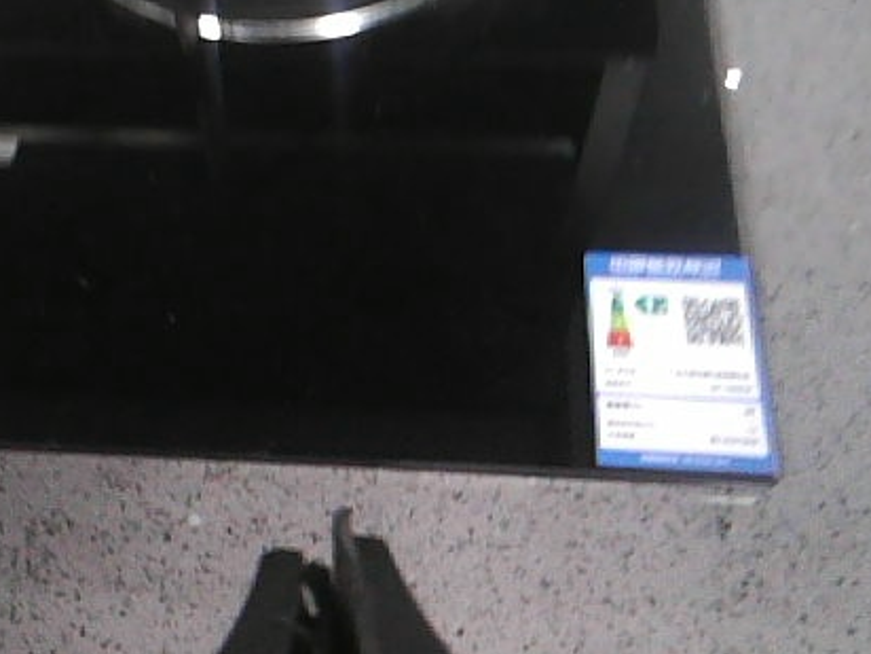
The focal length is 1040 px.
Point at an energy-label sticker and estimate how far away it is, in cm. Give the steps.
Pixel: (677, 360)
Opposite edges: (591, 369), (764, 359)
Apparent size = √((764 - 591)² + (369 - 359)²) = 173 px
Actual size ≈ 4.7 cm
Depth = focal length · actual size / apparent size = 1040 · 4.7 / 173 = 28.3 cm
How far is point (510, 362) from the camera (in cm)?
29.5
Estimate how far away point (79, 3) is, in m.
0.366
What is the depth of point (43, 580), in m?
0.279
